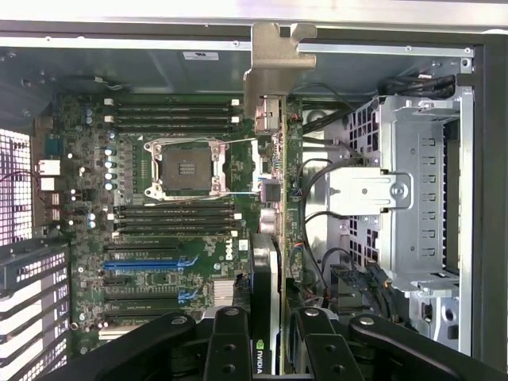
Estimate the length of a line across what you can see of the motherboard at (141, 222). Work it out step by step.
Real span: about 29.4 cm
Edges: (52, 225), (297, 217)
Span in the image = sqrt((297 - 52)^2 + (225 - 217)^2) = 245 px
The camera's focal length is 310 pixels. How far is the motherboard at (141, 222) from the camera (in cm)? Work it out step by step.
Distance from the camera = focal length * real span / span in the image = 310 * 29.4 / 245 = 37.2 cm
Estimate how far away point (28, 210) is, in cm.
33.1
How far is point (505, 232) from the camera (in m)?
0.253
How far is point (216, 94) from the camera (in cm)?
38.1
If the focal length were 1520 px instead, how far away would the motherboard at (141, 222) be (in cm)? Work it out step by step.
Distance from the camera = focal length * real span / span in the image = 1520 * 29.4 / 245 = 182.4 cm
